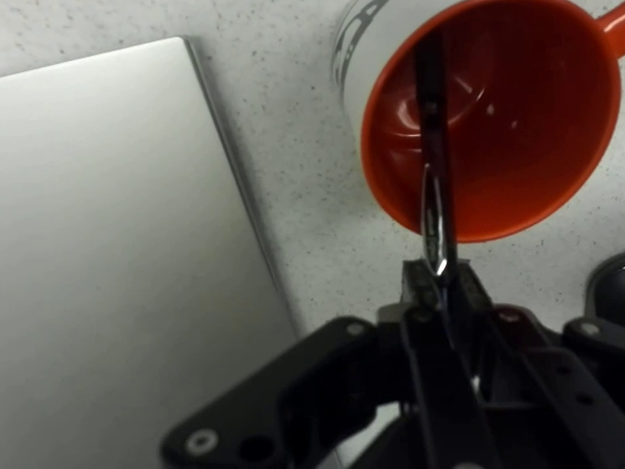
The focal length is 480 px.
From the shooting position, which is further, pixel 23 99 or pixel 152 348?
pixel 152 348

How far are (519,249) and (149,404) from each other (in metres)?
0.256

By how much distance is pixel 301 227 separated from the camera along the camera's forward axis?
0.896 feet

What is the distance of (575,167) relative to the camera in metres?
0.159

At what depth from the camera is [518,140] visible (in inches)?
7.72

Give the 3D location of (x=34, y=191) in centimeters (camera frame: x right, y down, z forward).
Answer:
(-12.8, -2.0, 23.3)

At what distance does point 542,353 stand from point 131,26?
8.13 inches

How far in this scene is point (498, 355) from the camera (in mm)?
115

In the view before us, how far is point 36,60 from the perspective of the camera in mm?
219

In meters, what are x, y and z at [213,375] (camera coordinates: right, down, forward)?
(-0.062, 0.089, 0.306)

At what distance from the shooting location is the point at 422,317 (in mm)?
124

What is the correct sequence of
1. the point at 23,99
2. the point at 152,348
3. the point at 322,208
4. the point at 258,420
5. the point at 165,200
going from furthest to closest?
1. the point at 152,348
2. the point at 322,208
3. the point at 165,200
4. the point at 23,99
5. the point at 258,420

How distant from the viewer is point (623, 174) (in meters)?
0.267

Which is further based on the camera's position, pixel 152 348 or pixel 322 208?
pixel 152 348

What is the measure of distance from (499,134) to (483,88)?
0.029 metres

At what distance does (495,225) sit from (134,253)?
0.592ft

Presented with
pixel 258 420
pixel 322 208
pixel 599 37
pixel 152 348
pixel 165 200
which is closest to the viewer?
pixel 258 420

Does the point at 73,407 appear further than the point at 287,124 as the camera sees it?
Yes

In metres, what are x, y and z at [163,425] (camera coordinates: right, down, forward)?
(-0.099, 0.127, 0.327)

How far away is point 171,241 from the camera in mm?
252

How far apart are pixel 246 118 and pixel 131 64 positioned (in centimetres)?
5.5

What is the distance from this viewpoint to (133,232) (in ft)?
0.814

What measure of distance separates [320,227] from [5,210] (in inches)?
6.04
